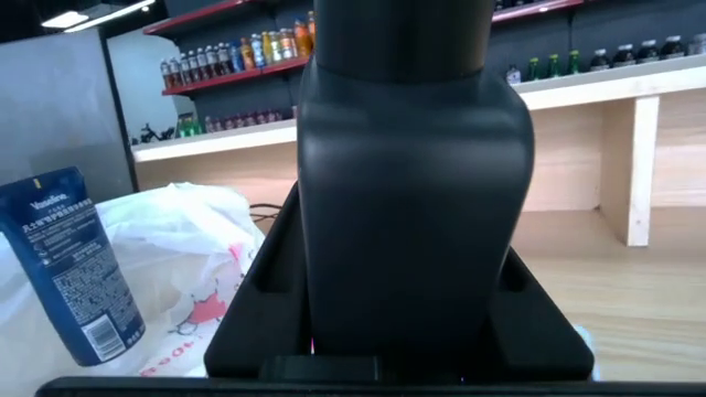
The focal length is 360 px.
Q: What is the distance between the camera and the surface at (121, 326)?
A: approx. 33.2 cm
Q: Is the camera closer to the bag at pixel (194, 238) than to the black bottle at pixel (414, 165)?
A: no
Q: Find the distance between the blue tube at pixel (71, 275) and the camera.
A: approx. 30.2 cm
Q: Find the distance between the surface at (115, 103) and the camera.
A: approx. 58.6 cm
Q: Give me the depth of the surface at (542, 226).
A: approx. 46.0 cm
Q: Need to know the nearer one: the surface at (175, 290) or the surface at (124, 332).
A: the surface at (124, 332)
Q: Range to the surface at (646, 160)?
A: approx. 36.1 cm
